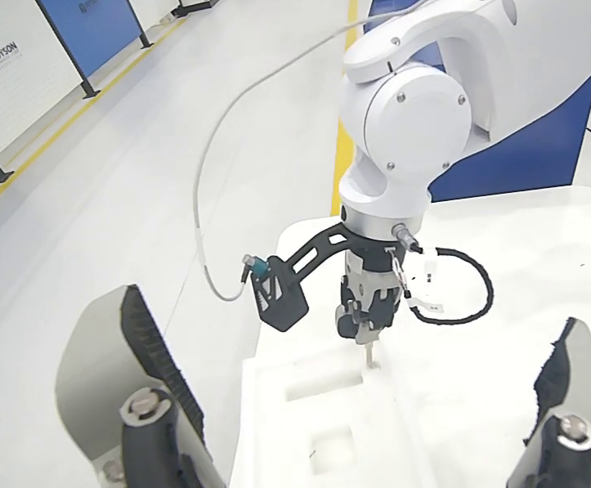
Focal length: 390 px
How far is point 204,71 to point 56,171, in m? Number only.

1.57

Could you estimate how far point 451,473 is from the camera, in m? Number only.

0.37

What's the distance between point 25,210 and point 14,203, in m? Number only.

0.22

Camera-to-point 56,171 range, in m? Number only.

3.03

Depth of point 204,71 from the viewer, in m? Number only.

3.86

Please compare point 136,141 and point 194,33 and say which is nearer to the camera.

point 136,141

